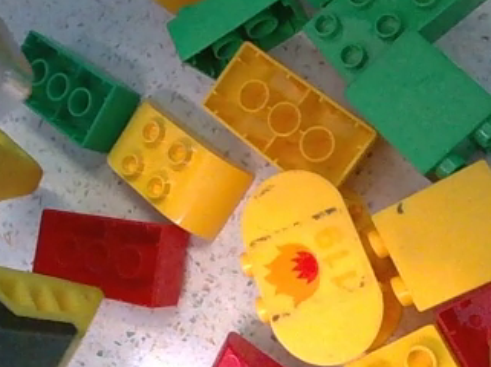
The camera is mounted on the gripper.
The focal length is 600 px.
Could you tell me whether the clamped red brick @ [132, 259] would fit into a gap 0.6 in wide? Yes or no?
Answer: No.
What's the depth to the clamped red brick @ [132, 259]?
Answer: 9.4 in.
